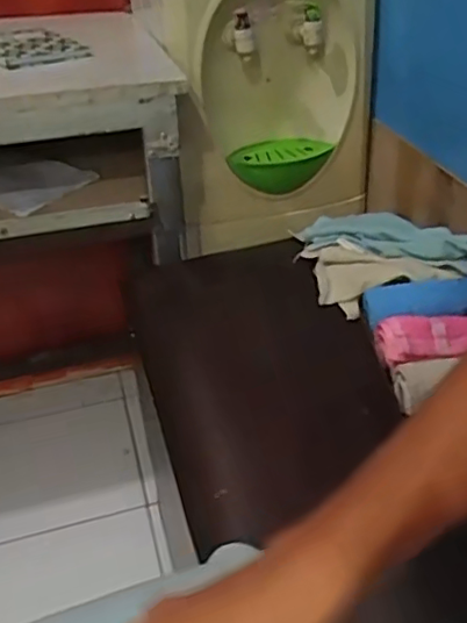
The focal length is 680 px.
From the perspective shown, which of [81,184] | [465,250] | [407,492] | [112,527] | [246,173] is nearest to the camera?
[407,492]

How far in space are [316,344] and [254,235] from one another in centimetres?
42.4

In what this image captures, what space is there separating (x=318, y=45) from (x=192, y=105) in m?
0.205

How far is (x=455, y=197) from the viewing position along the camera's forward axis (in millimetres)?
938

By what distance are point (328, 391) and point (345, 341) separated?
0.055 metres

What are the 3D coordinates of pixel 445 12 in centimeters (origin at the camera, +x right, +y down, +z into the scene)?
(27.4, -38.7, 84.9)

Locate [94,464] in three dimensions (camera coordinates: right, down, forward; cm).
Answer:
(-26.4, 29.1, 134.9)

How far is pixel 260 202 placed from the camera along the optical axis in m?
1.082

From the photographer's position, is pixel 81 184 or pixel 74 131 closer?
pixel 74 131

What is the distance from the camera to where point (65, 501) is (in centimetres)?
126.2

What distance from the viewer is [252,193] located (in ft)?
3.489

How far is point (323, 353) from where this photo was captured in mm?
717

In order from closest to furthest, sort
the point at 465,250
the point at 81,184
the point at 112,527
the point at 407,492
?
1. the point at 407,492
2. the point at 465,250
3. the point at 81,184
4. the point at 112,527

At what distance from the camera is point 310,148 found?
1064 millimetres

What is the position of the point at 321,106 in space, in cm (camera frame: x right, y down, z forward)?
(14.0, -32.8, 107.0)

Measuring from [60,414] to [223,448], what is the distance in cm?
84.5

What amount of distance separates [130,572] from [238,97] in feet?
2.716

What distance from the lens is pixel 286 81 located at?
1024 mm

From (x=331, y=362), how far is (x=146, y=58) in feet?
1.640

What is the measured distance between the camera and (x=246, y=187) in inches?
41.51

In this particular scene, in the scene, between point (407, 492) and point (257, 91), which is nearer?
point (407, 492)

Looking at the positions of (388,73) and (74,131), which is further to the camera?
(388,73)

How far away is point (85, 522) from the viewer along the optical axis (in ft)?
4.076
